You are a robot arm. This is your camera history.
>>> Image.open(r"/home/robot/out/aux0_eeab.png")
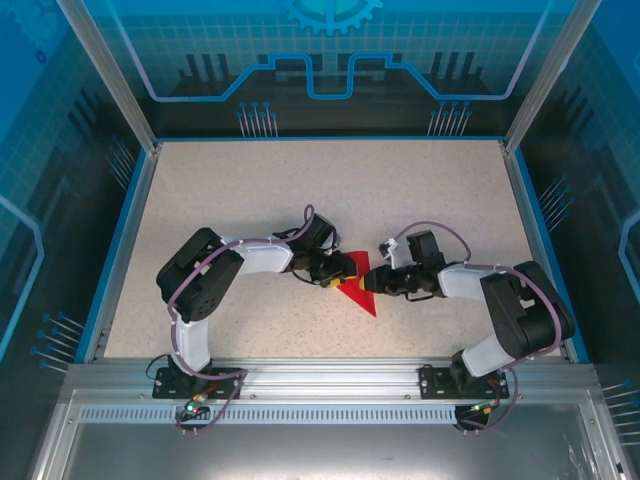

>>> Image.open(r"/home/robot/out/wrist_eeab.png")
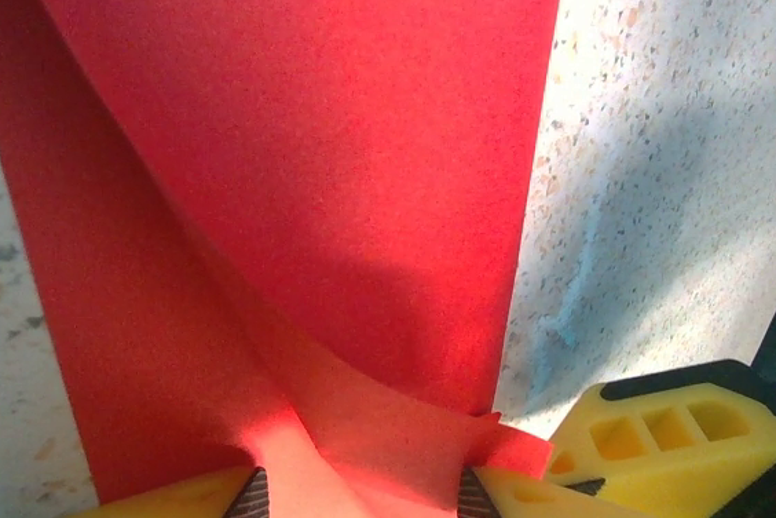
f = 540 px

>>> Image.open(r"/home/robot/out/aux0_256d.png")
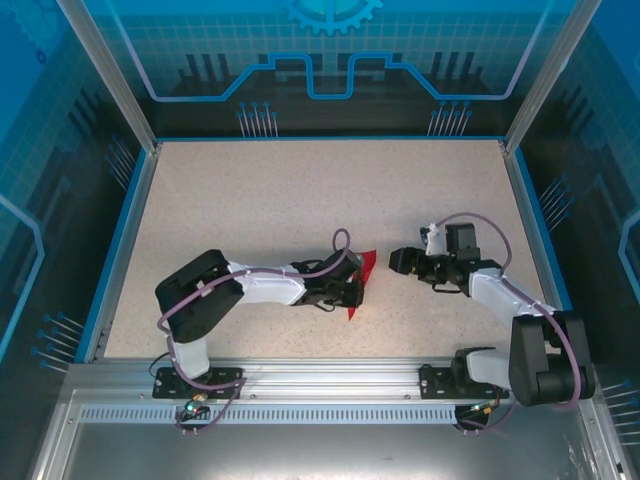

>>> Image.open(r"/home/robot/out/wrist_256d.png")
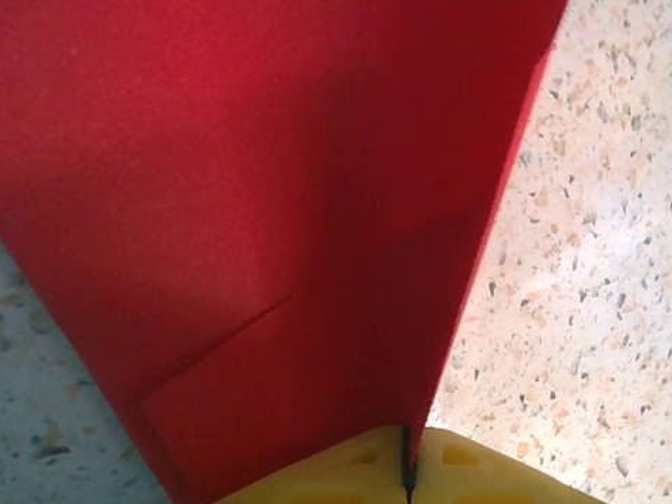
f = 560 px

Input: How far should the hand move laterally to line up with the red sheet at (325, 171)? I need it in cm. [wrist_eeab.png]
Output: 0.6 to the left
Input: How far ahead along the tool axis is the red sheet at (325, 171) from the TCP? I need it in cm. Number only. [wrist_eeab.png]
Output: 1.0
